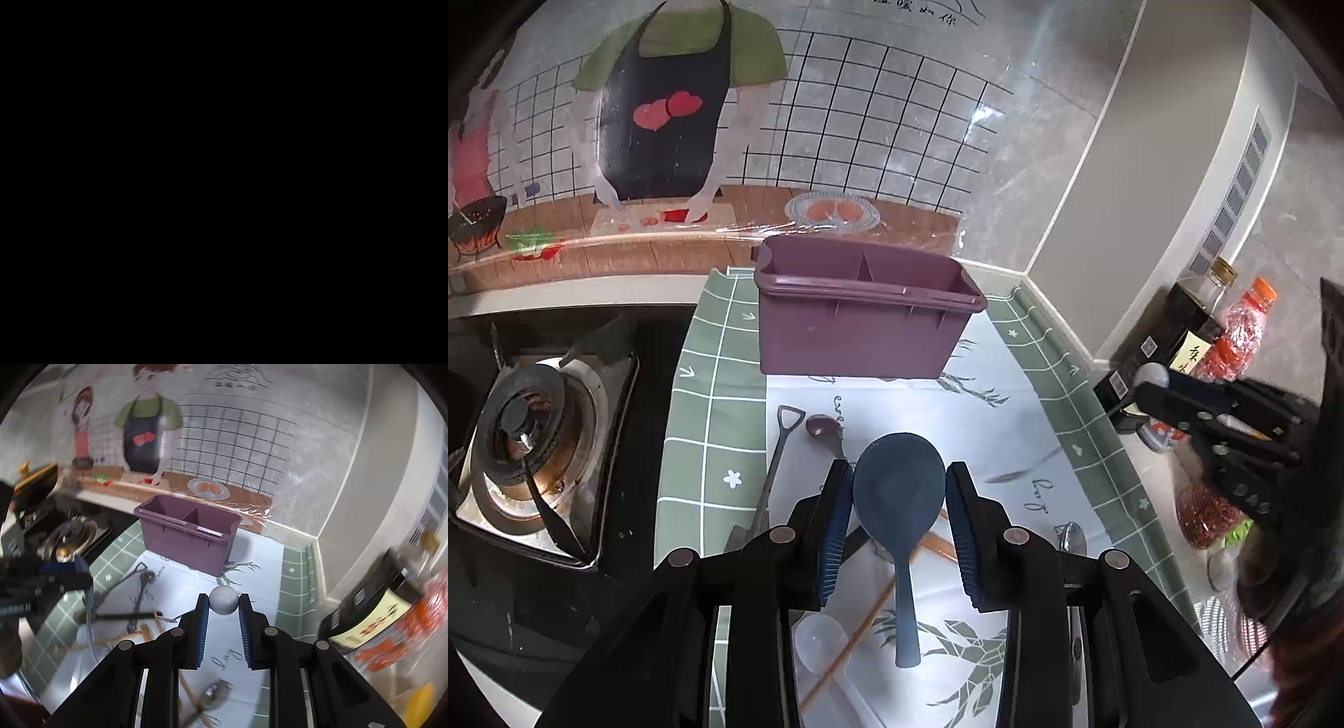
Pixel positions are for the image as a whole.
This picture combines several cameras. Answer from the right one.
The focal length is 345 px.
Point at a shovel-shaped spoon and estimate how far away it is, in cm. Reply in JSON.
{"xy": [772, 475], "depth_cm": 23.9}
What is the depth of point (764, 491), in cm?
22.8
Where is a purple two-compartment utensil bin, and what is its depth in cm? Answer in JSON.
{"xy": [862, 319], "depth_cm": 27.8}
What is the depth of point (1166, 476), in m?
0.365
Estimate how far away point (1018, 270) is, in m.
0.512
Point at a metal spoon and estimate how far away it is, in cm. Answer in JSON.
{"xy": [1072, 538], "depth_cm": 25.1}
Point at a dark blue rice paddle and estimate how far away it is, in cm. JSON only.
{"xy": [899, 493], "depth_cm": 11.8}
